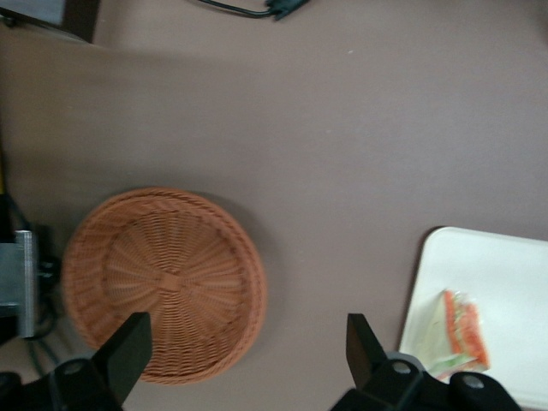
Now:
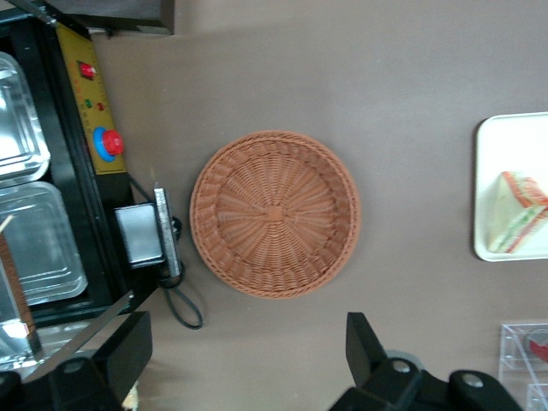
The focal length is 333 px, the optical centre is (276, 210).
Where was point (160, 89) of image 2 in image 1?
[64, 105]
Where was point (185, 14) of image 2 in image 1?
[109, 24]
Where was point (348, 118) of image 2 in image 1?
[280, 190]
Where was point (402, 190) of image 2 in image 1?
[327, 285]
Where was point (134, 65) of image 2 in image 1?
[36, 68]
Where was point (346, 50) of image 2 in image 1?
[293, 110]
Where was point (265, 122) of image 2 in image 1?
[182, 172]
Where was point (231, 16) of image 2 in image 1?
[164, 39]
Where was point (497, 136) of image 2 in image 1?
[447, 249]
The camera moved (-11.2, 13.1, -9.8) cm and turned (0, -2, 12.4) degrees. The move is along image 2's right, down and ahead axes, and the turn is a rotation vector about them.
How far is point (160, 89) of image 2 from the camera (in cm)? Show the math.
In image 1: (64, 105)
Lens distortion: small
Corrected for the turn = (64, 105) rotated by (0, 2, -12.4) degrees = (63, 153)
Disparity in x = 63 − 160 = -97 px
Pixels from centre = 63 − 276 = -213 px
Depth = (focal length × move right − pixels from centre × move ahead) ÷ disparity = (333 × (-11.2) − (-213) × (-9.8)) ÷ (-97) = (-3729.6 − 2087.4) ÷ (-97) = -5817 ÷ (-97) = 60.0 cm
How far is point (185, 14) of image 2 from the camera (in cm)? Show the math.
In image 1: (109, 24)
Lens distortion: small
Corrected for the turn = (109, 24) rotated by (0, 2, -12.4) degrees = (88, 66)
Disparity in x = 88 − 185 = -97 px
Pixels from centre = 88 − 276 = -188 px
Depth = (focal length × move right − pixels from centre × move ahead) ÷ disparity = (333 × (-11.2) − (-188) × (-9.8)) ÷ (-97) = (-3729.6 − 1842.4) ÷ (-97) = -5572 ÷ (-97) = 57.4 cm
